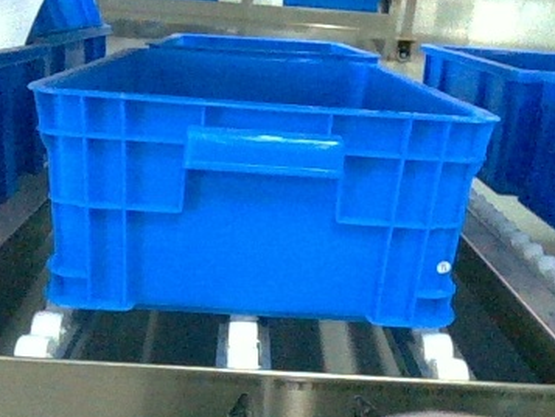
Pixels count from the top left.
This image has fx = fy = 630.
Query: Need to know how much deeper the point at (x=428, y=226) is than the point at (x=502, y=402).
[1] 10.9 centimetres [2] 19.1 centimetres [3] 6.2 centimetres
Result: [3] 6.2 centimetres
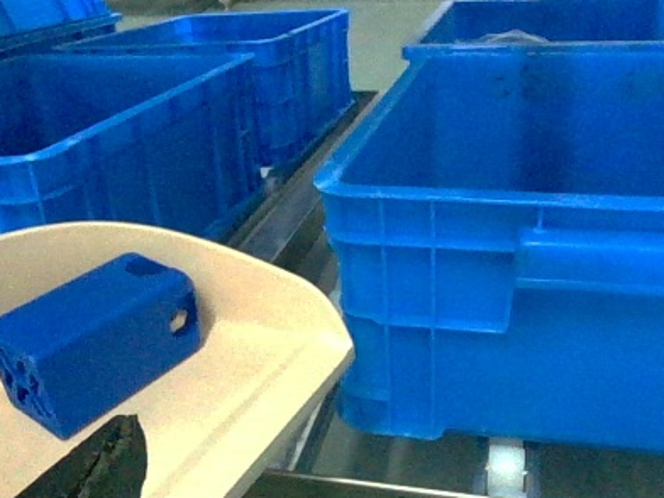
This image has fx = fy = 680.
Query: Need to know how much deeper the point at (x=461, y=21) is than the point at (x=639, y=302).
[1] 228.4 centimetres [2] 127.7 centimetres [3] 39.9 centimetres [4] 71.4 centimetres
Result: [4] 71.4 centimetres
